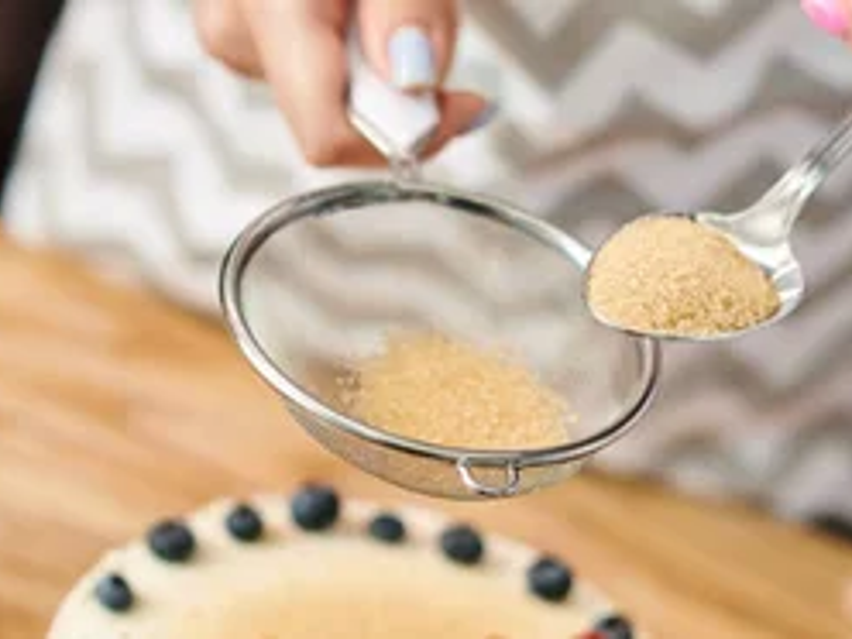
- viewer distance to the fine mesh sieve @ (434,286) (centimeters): 80.7
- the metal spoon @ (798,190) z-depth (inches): 29.7
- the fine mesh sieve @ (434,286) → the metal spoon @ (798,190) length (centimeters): 10.6
